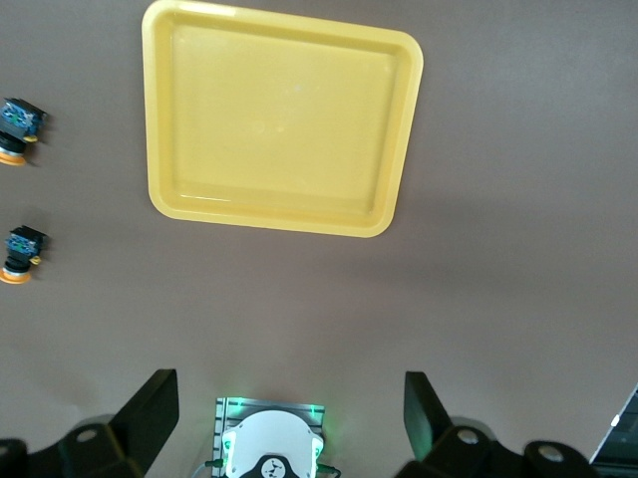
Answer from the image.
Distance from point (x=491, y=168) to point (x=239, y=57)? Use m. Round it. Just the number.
0.37
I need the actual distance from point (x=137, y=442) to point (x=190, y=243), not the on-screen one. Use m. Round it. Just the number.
0.48
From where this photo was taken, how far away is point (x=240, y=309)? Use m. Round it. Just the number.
0.62
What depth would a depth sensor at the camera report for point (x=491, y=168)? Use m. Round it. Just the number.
0.55
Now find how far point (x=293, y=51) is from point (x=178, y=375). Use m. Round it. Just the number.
0.55
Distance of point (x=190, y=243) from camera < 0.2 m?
Nope
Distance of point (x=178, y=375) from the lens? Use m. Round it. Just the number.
0.66
